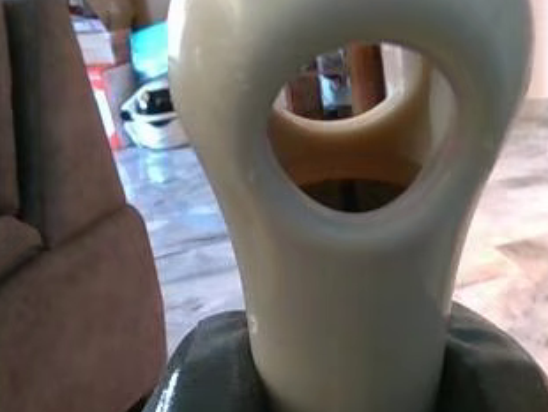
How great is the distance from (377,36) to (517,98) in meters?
0.013

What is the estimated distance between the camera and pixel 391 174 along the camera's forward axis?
0.077m

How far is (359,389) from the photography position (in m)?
0.071

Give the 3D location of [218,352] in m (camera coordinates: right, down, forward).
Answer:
(-0.007, 0.018, 0.085)

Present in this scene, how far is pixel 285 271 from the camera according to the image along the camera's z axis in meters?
0.066

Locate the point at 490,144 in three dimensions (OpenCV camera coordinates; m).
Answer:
(0.019, -0.005, 0.063)

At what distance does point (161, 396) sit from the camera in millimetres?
87

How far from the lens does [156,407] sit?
0.084 m

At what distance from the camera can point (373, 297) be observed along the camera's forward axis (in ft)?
0.211

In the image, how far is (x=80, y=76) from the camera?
3.768 feet

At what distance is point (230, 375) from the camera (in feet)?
0.250

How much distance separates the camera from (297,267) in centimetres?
6.5

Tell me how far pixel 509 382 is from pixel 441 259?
1.7 cm

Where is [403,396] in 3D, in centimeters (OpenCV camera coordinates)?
(1.4, 2.0, 7.2)
